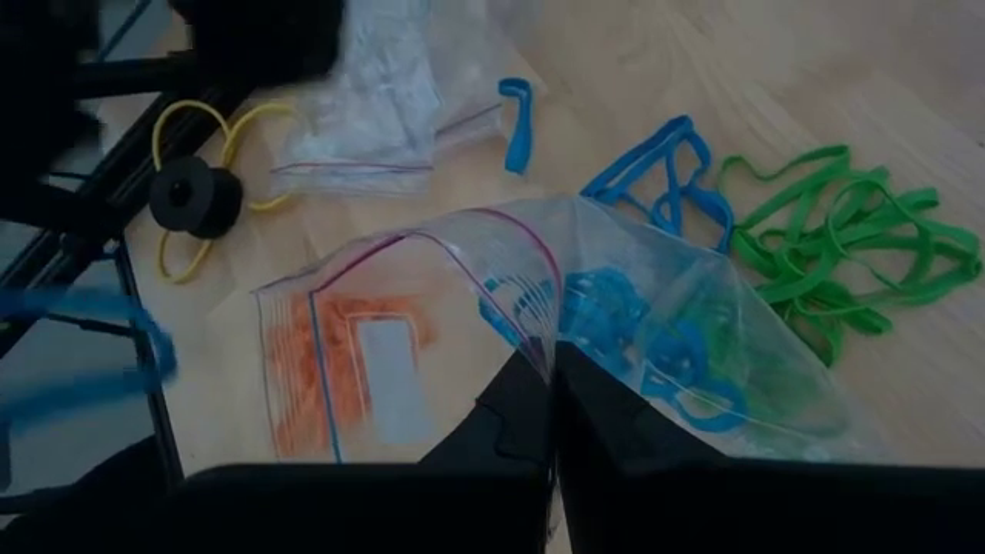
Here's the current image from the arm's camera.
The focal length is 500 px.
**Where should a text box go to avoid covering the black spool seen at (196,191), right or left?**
right

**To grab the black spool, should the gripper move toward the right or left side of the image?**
left

